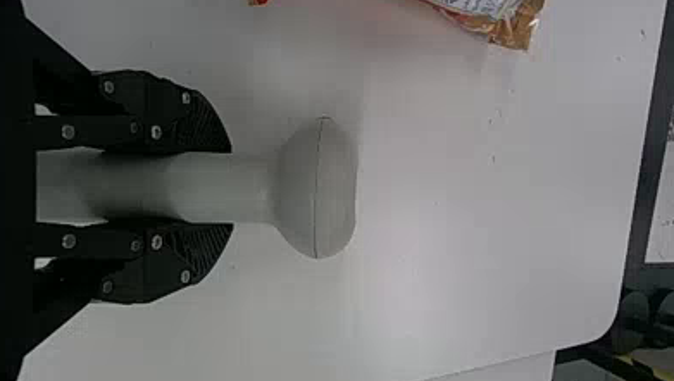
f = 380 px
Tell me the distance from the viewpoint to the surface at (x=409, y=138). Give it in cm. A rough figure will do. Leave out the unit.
26
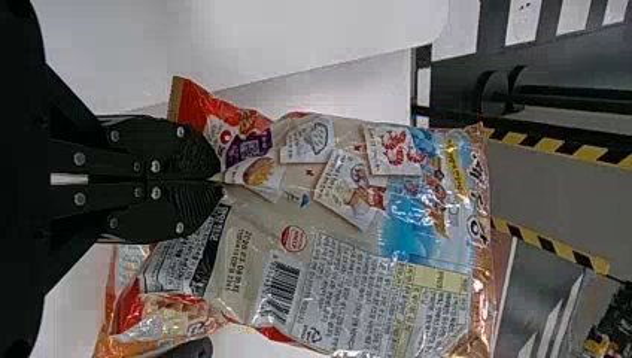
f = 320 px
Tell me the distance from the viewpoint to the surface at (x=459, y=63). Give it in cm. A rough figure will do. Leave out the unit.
177
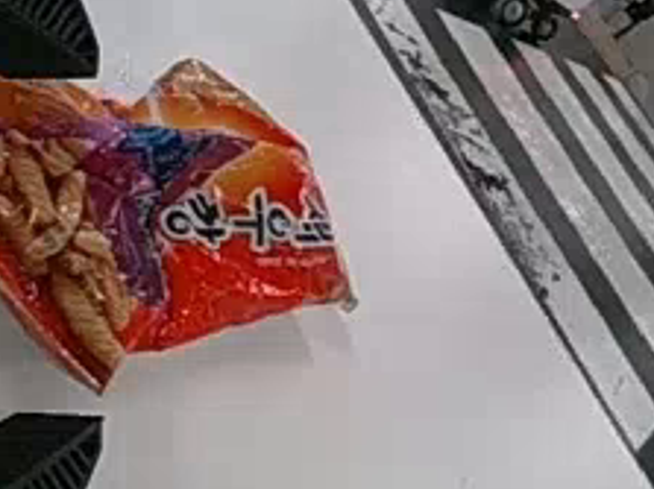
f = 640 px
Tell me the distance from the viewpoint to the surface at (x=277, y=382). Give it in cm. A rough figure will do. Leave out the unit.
33
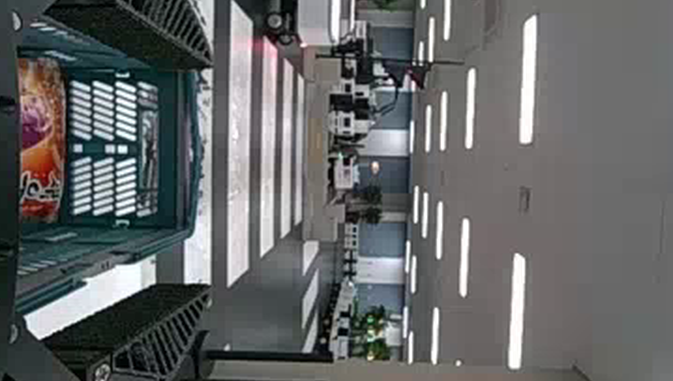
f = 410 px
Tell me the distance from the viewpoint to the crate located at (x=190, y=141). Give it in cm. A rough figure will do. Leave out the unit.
49
